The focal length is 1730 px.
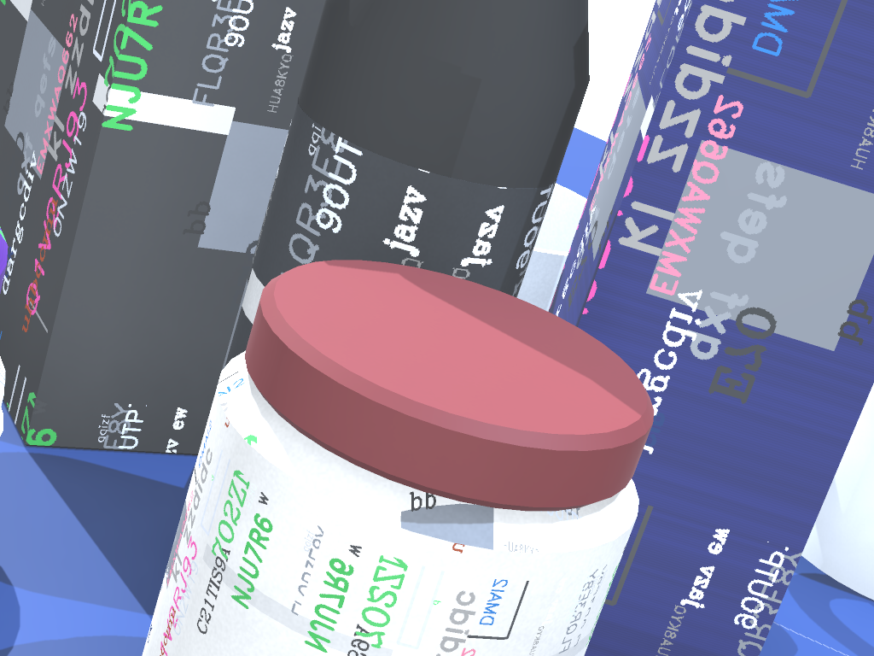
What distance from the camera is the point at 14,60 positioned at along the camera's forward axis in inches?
18.93

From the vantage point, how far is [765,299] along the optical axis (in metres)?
0.382

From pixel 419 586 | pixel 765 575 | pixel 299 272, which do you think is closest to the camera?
pixel 419 586

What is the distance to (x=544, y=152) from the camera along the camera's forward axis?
367 mm

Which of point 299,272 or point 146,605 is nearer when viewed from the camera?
point 299,272

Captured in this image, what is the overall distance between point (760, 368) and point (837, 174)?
0.047 meters

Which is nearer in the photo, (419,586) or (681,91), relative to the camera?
(419,586)

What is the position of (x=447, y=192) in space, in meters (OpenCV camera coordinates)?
(0.002, -0.028, 0.359)

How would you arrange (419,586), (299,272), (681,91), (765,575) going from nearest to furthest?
(419,586) → (299,272) → (681,91) → (765,575)

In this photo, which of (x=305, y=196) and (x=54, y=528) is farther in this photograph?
(x=54, y=528)

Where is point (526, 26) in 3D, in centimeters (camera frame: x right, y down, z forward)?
(1.8, -6.1, 35.2)

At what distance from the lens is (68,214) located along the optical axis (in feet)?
1.407

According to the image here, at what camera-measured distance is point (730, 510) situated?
1.310 feet

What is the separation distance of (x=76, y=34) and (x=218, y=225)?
0.196 ft

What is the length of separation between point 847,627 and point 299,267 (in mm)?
236

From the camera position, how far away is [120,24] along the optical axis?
1.340 feet

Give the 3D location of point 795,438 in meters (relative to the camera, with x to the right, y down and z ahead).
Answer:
(0.081, 0.025, 0.392)

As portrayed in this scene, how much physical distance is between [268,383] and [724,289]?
125mm

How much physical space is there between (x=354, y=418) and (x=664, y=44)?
0.465ft

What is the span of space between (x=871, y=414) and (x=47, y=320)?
238 millimetres

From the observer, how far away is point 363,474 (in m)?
0.290

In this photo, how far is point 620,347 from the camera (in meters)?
0.388

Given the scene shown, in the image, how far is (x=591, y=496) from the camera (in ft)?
0.981
